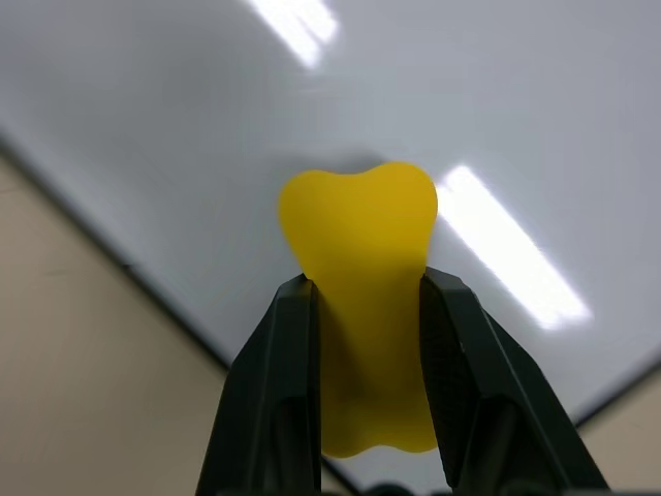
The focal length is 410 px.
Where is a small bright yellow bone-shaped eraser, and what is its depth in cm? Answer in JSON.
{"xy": [356, 229], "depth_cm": 8.8}
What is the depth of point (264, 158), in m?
0.104
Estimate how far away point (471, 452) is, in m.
0.066
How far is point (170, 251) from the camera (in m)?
0.103
